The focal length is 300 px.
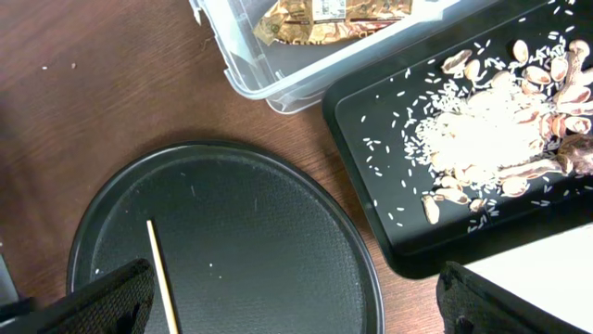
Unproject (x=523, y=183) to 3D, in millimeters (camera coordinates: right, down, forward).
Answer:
(204, 15, 265)

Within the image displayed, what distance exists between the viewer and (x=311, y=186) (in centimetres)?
30.3

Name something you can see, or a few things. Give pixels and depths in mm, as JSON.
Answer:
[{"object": "flat black tray", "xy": [389, 213], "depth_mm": 294}]

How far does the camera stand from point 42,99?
0.379 meters

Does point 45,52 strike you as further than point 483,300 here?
Yes

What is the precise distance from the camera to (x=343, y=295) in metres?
0.303

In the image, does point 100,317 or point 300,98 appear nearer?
point 100,317

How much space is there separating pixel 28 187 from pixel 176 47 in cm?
27.2

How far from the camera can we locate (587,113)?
0.253 metres

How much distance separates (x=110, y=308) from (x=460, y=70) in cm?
31.0

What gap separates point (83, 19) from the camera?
362mm

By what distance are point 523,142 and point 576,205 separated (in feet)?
0.220

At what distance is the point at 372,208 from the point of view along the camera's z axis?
29.2 centimetres

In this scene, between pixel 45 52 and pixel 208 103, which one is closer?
pixel 208 103

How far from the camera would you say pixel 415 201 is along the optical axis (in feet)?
0.945

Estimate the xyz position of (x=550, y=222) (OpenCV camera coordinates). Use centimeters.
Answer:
(21.9, 4.8, 25.3)

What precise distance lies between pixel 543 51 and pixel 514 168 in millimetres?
105

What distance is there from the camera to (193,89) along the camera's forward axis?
335 millimetres
